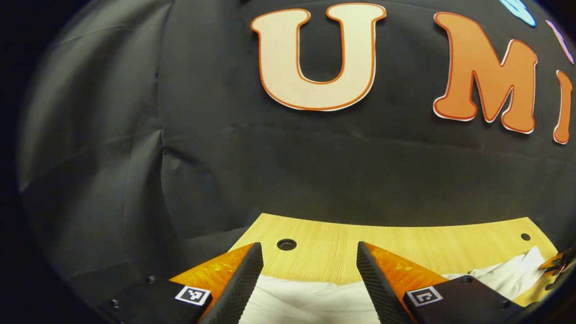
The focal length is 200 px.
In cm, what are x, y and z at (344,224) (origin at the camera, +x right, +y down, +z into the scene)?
(16.7, 21.7, 56.0)

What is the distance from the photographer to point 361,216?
52.3 cm

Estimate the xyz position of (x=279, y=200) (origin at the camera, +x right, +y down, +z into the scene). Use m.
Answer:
(-0.029, 0.130, 0.589)

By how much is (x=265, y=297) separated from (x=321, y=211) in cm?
32.0

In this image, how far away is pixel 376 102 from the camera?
373 millimetres

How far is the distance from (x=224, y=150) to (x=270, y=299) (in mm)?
445

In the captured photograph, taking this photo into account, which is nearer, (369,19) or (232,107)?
(369,19)

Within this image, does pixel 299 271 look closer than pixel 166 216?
Yes

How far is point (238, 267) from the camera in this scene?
0.352 feet

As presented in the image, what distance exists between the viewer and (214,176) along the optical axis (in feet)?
1.853

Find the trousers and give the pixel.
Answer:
(311, 318)

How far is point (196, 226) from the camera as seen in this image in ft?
1.955

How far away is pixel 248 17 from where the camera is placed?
378mm

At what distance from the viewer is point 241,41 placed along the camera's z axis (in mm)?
419

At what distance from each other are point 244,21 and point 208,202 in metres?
0.611

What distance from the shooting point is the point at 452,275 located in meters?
0.255

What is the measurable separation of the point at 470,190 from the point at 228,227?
30.54 inches

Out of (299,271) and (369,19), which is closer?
(369,19)
